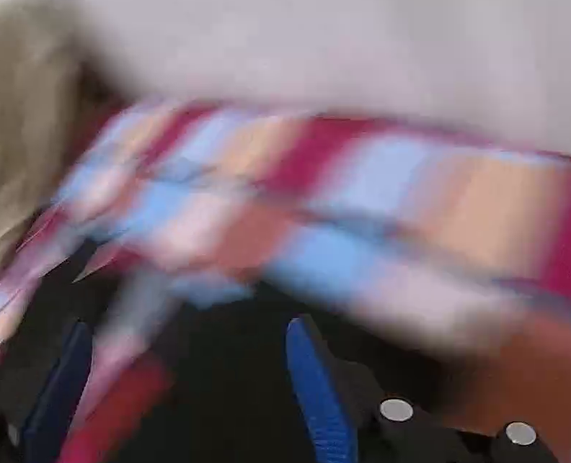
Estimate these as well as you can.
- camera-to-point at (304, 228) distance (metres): 0.257
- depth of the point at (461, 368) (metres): 0.175
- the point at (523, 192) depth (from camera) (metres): 0.207
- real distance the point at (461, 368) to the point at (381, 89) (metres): 0.172
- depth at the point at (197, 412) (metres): 0.212
